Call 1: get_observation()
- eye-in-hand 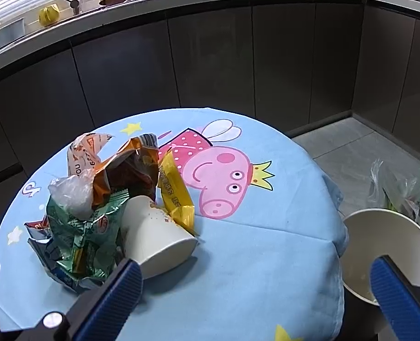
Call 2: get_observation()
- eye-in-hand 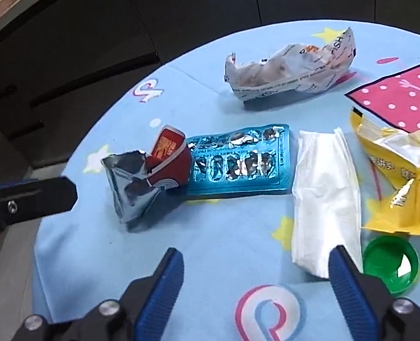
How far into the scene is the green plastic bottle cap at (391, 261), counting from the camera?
13.8 cm

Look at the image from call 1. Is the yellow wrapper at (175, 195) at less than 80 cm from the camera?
Yes

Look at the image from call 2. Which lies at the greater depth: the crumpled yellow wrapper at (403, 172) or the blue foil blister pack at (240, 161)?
The blue foil blister pack

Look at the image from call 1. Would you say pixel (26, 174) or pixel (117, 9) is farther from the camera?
Pixel (26, 174)

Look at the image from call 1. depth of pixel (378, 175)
86.7 cm

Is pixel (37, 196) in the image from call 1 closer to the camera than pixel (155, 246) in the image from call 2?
No

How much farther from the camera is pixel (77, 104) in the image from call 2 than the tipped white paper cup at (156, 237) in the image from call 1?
76.1 cm

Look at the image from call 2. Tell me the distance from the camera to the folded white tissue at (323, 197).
16.9 cm

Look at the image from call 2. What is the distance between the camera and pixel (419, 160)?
14.1 cm

